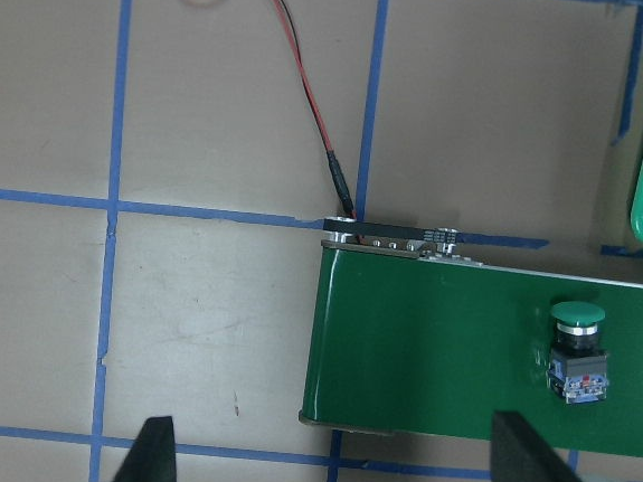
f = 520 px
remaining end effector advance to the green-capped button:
269 millimetres.
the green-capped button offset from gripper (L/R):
223 millimetres to the right.
